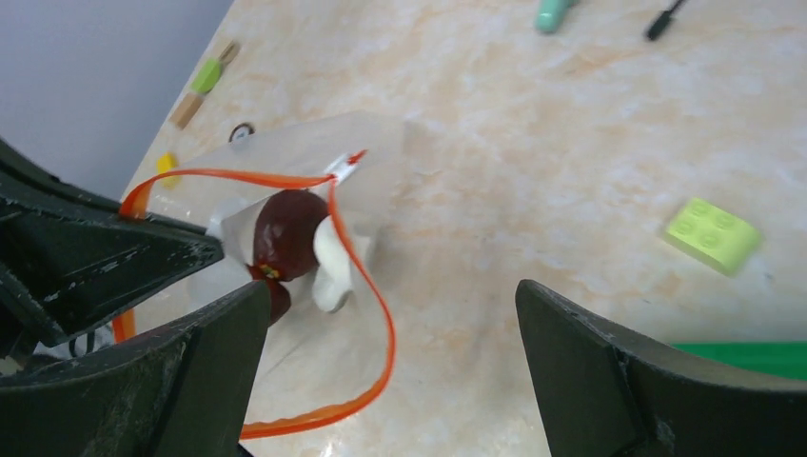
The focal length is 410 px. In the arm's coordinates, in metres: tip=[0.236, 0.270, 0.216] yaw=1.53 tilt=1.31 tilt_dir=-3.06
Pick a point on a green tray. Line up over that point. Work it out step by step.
Green tray: pixel (777, 359)
Where the gripper would land: (502, 353)
Offset right in the picture ~ 0.150 m
Offset up in the picture ~ -0.018 m
Picture right, in the arm's axes = (cos(yaw), sin(yaw)) = (cos(1.53), sin(1.53)) = (0.041, 0.999)
Picture up, in the arm's axes = (-sin(yaw), cos(yaw)) = (-0.999, 0.041)
Move = offset right * picture right + offset up * picture up = 0.150 * (0.041, 0.999) + (-0.018) * (-0.999, 0.041) = (0.024, 0.149) m
Target = tip + move = (0.236, 0.270) + (0.024, 0.149) = (0.260, 0.419) m
Distance to move = sqrt(0.024**2 + 0.149**2) = 0.151 m
Lined up to begin with (within 0.02 m)? 0.151 >= 0.02, so no
